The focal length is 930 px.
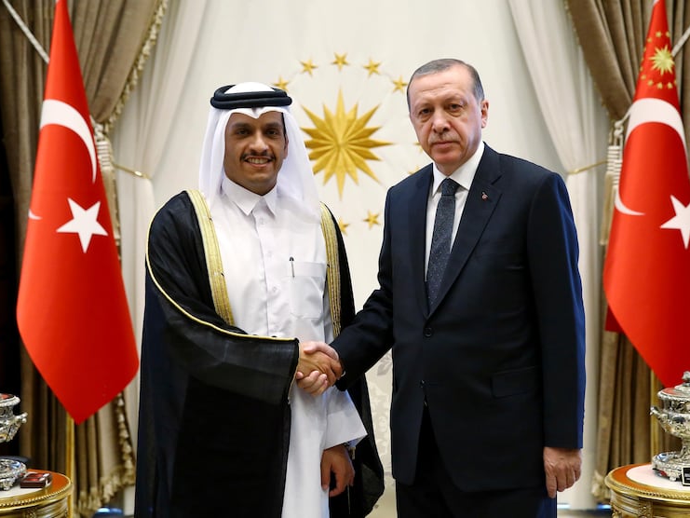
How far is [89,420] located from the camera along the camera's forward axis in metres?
4.68

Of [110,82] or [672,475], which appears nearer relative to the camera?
[672,475]

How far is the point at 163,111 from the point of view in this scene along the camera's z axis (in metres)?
4.88

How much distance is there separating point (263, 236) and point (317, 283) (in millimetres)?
212

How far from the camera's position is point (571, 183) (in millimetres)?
4816

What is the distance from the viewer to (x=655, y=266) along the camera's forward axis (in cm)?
424

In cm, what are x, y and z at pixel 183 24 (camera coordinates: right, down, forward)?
(-84, -122, 488)

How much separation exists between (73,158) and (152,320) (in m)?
1.78

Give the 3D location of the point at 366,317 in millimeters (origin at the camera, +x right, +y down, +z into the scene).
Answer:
(64, 174, 2791)

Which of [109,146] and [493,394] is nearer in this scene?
[493,394]

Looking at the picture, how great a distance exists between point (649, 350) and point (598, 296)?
0.66 m

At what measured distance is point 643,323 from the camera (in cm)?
422

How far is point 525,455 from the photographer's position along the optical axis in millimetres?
2446

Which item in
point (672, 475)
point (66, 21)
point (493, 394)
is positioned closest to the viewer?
point (493, 394)

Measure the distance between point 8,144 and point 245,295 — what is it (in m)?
2.46

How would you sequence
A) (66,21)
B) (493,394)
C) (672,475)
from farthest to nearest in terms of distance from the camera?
1. (66,21)
2. (672,475)
3. (493,394)

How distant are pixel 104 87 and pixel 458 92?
269cm

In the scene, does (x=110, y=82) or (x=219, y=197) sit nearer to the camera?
(x=219, y=197)

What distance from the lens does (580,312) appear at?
2463 millimetres

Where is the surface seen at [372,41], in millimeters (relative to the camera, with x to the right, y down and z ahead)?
(147, -1147, 4933)

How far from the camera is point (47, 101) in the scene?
4.25 meters

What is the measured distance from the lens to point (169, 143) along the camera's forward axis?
5.00 metres

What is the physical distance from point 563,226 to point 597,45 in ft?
8.38
